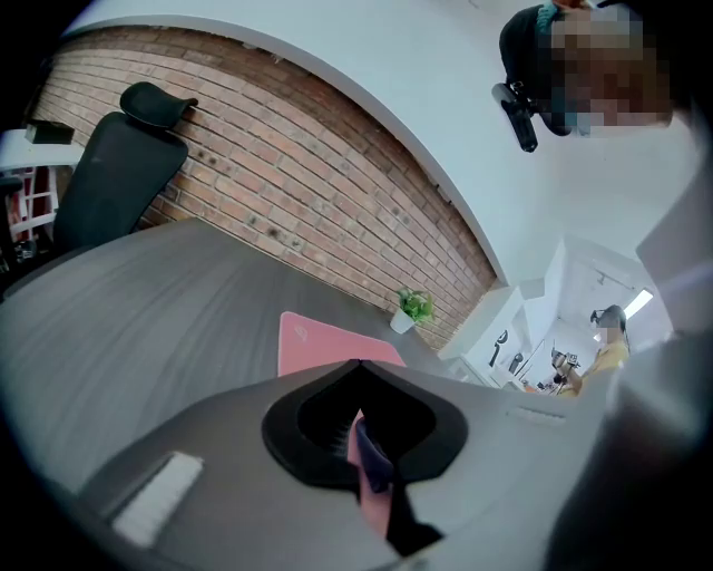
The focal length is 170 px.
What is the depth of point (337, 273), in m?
0.746
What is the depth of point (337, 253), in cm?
70.7
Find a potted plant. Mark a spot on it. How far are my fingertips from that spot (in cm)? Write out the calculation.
Where the fingertips would meet: pixel (369, 358), depth ≈ 11.0 cm
Potted plant: pixel (417, 303), depth ≈ 73.4 cm
Ahead = object depth − fingertip depth = 73.4 − 11.0 = 62.4 cm
Right of the fingertips ≈ 26.0 cm
Down from the fingertips ≈ 5.2 cm
Distance = √(ahead² + right² + down²) = √(62.4² + 26.0² + 5.2²) = 67.8 cm
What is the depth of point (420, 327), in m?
1.095
